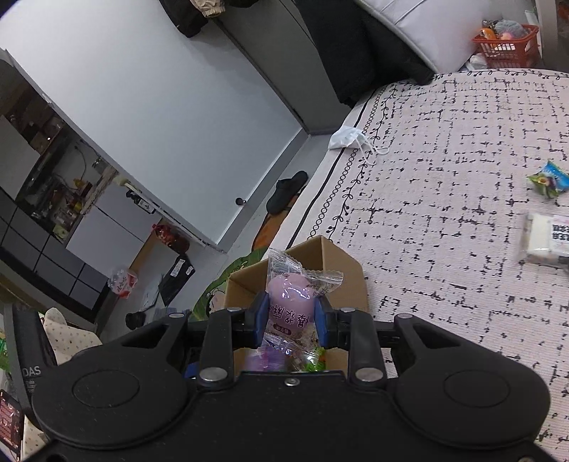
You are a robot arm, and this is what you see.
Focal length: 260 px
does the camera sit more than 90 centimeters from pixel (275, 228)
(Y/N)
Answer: Y
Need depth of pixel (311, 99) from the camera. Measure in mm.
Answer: 1318 millimeters
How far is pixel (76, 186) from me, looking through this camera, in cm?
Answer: 195.6 centimeters
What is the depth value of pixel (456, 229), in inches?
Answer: 10.4 inches
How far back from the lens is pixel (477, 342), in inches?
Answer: 7.3 inches
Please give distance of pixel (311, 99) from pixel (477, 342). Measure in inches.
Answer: 55.4 inches
